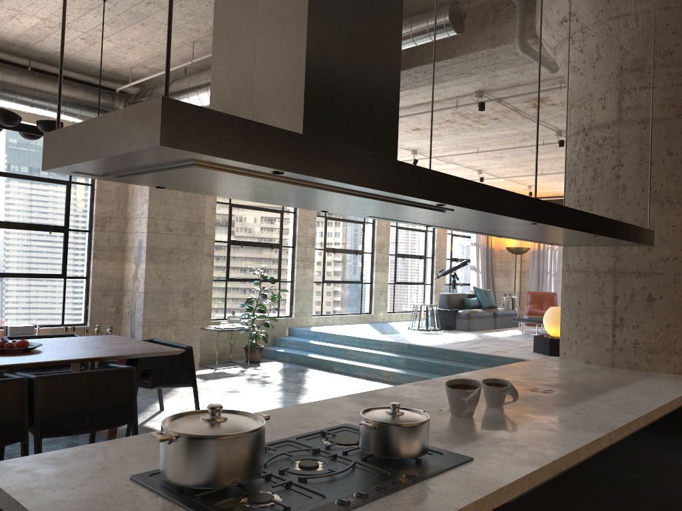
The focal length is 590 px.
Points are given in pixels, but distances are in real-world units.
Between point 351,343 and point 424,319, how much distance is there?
4.46 m

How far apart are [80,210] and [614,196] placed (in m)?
6.61

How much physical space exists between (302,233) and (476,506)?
943cm

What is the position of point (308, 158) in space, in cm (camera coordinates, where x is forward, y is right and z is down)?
(133, -7, -22)

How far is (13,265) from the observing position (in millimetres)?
7242

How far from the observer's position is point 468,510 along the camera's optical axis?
1.39 m

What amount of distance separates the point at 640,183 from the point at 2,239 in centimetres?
690

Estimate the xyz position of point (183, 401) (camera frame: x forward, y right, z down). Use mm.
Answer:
(6439, -1717, 1594)

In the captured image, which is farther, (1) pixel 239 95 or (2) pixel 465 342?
(2) pixel 465 342

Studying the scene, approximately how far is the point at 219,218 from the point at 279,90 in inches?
323

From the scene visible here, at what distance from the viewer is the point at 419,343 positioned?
28.8 feet

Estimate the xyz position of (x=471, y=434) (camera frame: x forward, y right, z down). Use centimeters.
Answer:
(202, 44, 61)

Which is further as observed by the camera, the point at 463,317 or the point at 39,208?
the point at 463,317

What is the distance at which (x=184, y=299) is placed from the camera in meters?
8.28

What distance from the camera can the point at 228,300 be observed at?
9636 mm

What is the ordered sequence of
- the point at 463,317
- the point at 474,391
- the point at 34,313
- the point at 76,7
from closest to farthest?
the point at 474,391
the point at 76,7
the point at 34,313
the point at 463,317

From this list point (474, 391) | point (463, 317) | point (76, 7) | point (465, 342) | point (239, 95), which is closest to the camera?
point (239, 95)

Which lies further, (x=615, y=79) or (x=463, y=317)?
(x=463, y=317)

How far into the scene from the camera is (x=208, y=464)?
1.37 meters

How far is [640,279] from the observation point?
11.9ft

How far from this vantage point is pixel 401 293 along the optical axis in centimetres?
1311

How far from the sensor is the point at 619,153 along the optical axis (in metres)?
3.74

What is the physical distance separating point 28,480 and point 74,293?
22.7 ft
